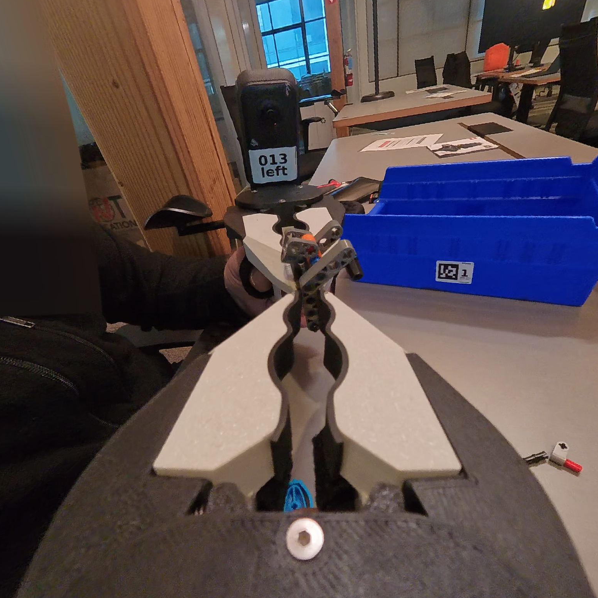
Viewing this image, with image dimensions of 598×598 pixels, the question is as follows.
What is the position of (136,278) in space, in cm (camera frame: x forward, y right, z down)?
(42.0, -21.1, -2.4)

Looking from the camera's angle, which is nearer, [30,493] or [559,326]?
[30,493]

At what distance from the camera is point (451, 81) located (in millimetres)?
3940

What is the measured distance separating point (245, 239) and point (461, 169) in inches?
16.77

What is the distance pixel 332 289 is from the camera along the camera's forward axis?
275mm

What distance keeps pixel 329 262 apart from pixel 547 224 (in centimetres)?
27.0

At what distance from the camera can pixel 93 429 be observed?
27.5 cm

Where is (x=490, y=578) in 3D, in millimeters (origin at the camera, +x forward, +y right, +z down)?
(41, 28, 41)

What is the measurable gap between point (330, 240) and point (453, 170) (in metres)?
0.428

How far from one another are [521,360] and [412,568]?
30.9 centimetres

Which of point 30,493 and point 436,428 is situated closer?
point 436,428

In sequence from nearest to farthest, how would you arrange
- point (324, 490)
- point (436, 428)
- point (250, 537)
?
point (250, 537)
point (436, 428)
point (324, 490)

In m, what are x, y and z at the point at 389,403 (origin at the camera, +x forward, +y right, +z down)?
(0.076, 0.023, 0.027)

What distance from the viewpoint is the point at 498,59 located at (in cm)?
471.6

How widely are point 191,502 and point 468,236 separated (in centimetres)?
36.0

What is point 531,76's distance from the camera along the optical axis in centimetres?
357.7

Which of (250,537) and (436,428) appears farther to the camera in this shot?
(436,428)

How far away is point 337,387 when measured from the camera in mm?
82

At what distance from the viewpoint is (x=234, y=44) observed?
4.476 m

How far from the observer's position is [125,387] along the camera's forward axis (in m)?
0.322

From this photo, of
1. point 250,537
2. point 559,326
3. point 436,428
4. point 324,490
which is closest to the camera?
point 250,537

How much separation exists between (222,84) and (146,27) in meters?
4.430

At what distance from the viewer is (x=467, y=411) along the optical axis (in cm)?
7.3
